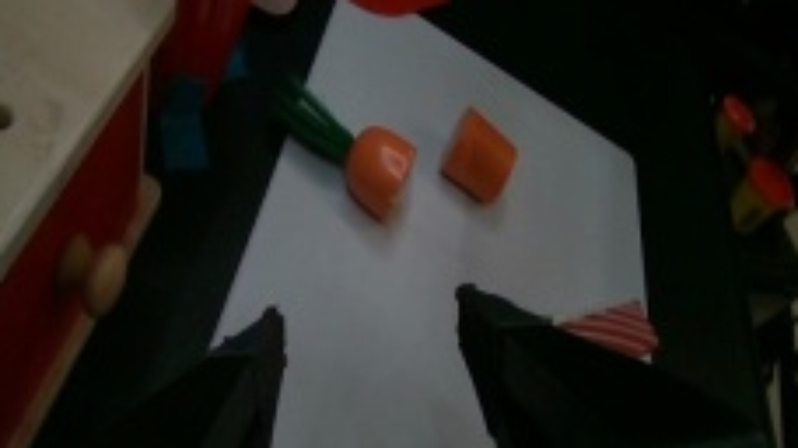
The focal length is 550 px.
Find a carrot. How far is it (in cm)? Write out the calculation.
Position in the image: (481, 162)
Endpoints: (452, 138), (510, 177)
Size in pixels = sqrt((510 - 452)^2 + (177 - 138)^2) = 70 px
Physical size ≈ 4.3 cm
Distance = focal length * physical size / size in pixels = 550 * 4.3 / 70 = 33.8 cm
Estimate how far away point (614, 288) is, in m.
0.390
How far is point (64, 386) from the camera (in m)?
0.239
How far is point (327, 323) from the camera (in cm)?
29.7
